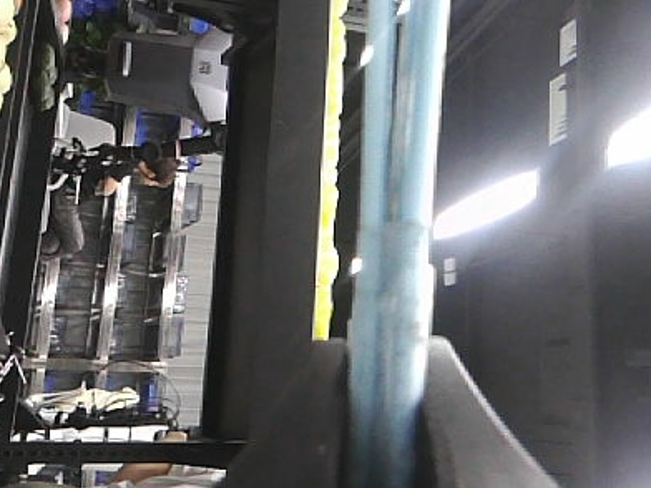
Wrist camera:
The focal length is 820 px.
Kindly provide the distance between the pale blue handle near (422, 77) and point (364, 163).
About 13 mm, straight-line.
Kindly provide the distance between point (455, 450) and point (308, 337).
About 1350 mm, straight-line.
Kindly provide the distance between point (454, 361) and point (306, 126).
About 1403 mm, straight-line.
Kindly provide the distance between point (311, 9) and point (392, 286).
About 1496 mm, straight-line.
